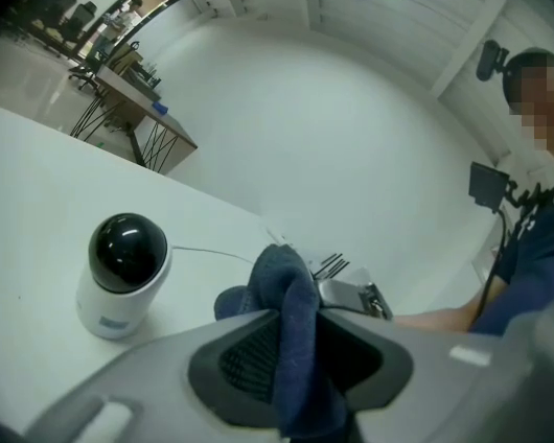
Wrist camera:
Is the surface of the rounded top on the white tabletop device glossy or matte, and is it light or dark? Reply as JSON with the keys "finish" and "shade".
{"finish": "glossy", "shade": "dark"}
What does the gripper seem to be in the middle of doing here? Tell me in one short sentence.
It is holding a dark blue cloth above a white table, perhaps to wipe something.
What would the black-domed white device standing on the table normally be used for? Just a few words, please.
Probably video monitoring, as a camera
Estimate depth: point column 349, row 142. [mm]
Estimated at 1027 millimeters.
